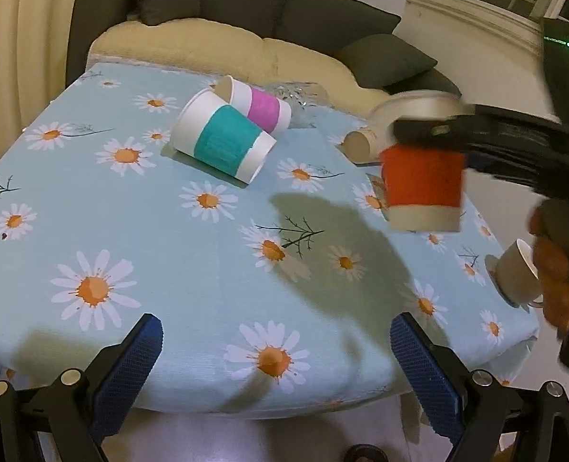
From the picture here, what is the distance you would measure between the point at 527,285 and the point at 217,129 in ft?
1.52

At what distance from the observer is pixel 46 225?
0.587 feet

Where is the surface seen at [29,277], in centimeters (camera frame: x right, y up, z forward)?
(-18.0, -3.2, 14.8)

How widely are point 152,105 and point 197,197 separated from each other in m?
0.19

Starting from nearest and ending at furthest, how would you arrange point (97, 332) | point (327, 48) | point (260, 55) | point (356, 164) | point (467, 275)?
point (97, 332) < point (467, 275) < point (356, 164) < point (260, 55) < point (327, 48)

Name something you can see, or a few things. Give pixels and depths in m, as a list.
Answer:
- red cup (422, 170): 0.167 m
- table (182, 251): 0.220 m

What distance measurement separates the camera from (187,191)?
0.26 m

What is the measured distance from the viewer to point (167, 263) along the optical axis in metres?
0.21

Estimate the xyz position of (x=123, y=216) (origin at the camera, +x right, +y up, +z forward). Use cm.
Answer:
(-13.3, 1.2, 21.7)

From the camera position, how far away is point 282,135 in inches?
16.09

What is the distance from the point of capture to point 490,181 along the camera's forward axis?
781mm

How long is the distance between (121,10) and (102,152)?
2.547 feet

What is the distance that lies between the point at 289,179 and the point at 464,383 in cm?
29.6

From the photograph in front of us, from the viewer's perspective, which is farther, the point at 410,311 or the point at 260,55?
the point at 260,55

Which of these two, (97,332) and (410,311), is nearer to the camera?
(97,332)

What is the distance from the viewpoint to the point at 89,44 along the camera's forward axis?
1.880 ft

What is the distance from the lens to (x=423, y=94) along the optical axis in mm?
161

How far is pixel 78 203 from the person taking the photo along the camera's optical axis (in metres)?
0.21
